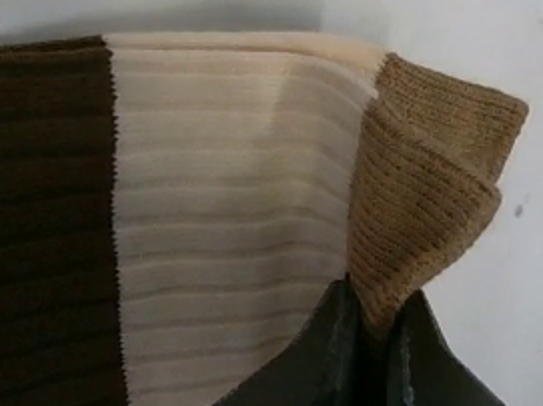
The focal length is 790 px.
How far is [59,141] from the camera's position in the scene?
130mm

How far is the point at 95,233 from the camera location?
0.137 metres

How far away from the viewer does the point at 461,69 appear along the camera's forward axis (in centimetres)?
19.6

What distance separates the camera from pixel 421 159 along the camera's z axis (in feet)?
0.413

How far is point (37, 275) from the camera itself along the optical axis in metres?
0.132

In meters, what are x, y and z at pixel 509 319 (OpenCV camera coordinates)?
(0.075, 0.037, 0.238)

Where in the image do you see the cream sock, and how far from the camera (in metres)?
(227, 227), 0.144 metres

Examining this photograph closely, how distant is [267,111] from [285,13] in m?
0.030

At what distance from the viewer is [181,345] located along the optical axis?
5.83 inches

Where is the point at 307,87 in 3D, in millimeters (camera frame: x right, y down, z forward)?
(7, -20, 136)

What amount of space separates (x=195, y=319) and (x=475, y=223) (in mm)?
55

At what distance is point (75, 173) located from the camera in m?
0.132

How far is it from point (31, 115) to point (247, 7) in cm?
4.8

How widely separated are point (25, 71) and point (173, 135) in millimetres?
25

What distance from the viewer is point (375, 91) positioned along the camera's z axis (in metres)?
0.132

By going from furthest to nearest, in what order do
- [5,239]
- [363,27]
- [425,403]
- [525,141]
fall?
[525,141] > [363,27] > [5,239] > [425,403]

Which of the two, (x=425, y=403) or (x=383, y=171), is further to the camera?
(x=383, y=171)

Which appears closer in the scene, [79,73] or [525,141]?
[79,73]
